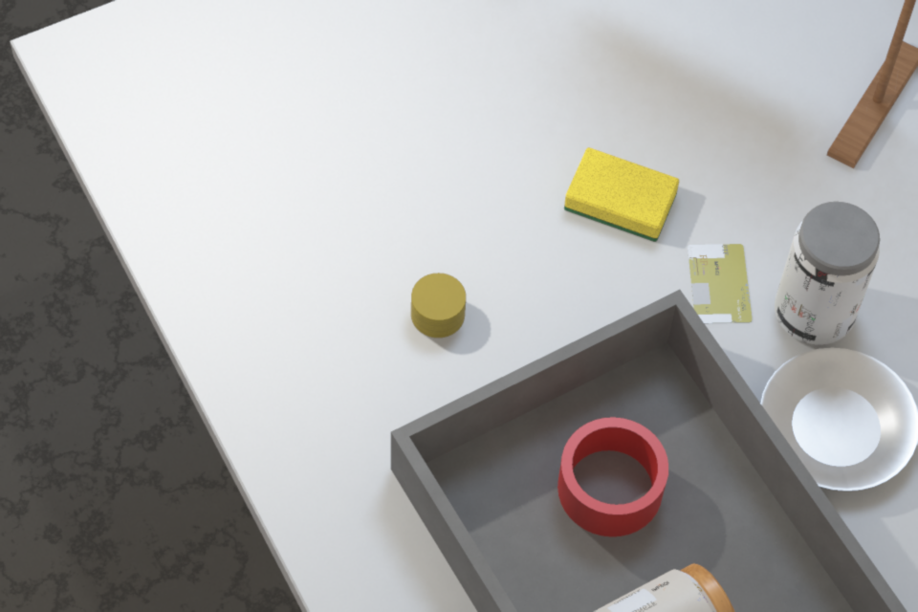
Operator: How long is the sponge at pixel <622, 194> in actual size? (in meters) Return JSON.
Robot: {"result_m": 0.1}
Operator: Does the sponge at pixel <622, 194> fit in 0.04 m of space side to side? Return JSON.
Robot: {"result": false}
Operator: Would a ruler show the jar at pixel <827, 273> as wider than 0.04 m? Return JSON.
Robot: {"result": true}
